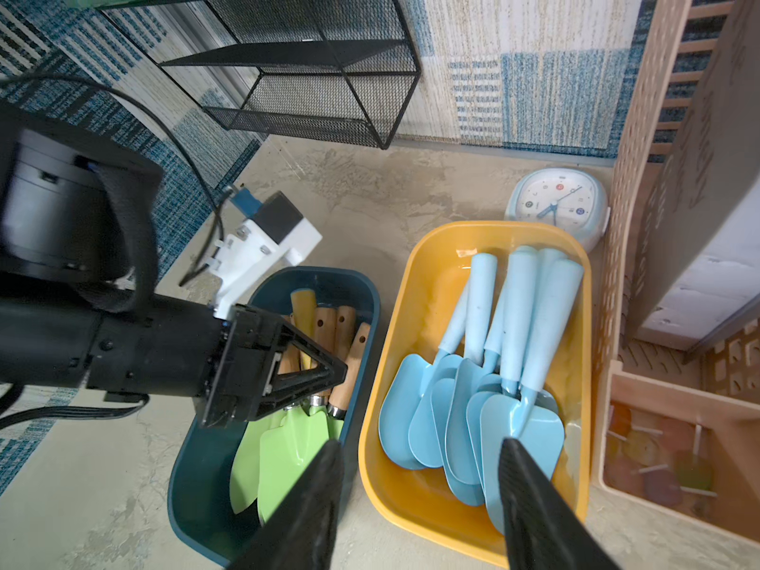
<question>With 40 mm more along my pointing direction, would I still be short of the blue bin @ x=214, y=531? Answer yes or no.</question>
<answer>Yes.</answer>
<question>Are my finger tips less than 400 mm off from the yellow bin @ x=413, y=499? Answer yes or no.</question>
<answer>Yes.</answer>
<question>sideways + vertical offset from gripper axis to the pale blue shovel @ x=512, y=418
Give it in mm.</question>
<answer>To line the gripper up with the pale blue shovel @ x=512, y=418 in its own frame, it should move 73 mm to the right and 119 mm down.</answer>
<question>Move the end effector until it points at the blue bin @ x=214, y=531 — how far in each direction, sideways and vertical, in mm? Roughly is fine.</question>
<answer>Adjust 184 mm to the left and 224 mm down.</answer>
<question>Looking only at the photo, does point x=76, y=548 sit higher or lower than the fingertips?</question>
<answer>Point x=76, y=548 is lower in the photo.</answer>
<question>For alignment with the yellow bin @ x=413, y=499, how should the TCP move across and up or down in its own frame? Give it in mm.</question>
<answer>To center the yellow bin @ x=413, y=499 on the tool axis, the gripper moves 6 mm to the left and 167 mm down.</answer>
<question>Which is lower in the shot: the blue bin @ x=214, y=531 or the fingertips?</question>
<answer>The blue bin @ x=214, y=531 is lower in the shot.</answer>
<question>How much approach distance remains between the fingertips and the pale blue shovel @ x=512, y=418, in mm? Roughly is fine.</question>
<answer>Estimated 124 mm.</answer>
